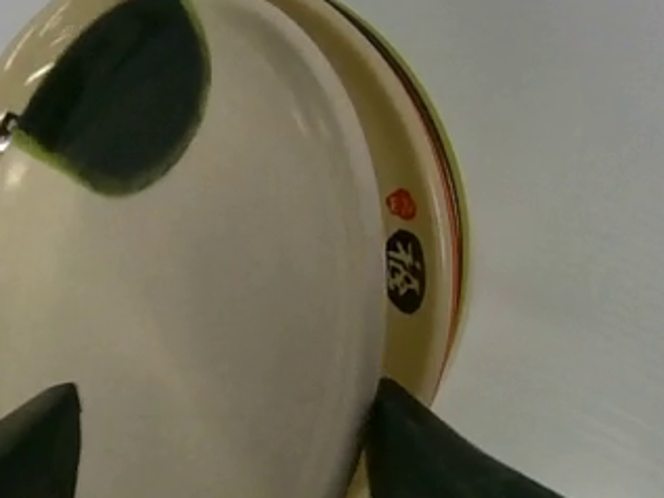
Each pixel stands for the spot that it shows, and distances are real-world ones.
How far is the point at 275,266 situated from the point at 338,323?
0.055ft

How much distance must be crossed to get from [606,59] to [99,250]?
0.130 metres

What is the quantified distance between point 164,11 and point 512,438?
5.42 inches

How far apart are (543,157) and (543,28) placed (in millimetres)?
32

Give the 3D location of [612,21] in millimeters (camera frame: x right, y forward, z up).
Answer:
(67, 209, 55)

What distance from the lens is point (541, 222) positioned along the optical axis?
216mm

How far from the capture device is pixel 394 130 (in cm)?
17.8

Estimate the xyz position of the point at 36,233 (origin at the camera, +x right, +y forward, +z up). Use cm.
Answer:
(-6.9, 18.8, 0.4)

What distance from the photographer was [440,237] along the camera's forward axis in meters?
0.176

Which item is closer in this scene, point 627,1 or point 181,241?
point 181,241

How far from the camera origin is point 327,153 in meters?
0.152

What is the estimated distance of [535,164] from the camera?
0.217 meters

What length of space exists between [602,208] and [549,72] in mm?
36

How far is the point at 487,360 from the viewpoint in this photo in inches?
8.76

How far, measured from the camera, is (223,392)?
15.7 centimetres

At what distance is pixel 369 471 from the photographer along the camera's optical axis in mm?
149

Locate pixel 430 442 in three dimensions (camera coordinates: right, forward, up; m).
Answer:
(0.013, 0.110, -0.026)

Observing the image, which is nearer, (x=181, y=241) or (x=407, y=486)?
(x=407, y=486)

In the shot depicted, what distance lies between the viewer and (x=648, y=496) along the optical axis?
210 millimetres

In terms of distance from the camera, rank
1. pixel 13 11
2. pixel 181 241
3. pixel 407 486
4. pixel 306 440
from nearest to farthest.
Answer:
1. pixel 407 486
2. pixel 306 440
3. pixel 181 241
4. pixel 13 11

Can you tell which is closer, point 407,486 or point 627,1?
point 407,486

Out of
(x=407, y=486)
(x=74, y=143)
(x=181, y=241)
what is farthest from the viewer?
(x=74, y=143)

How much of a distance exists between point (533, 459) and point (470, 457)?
123 millimetres
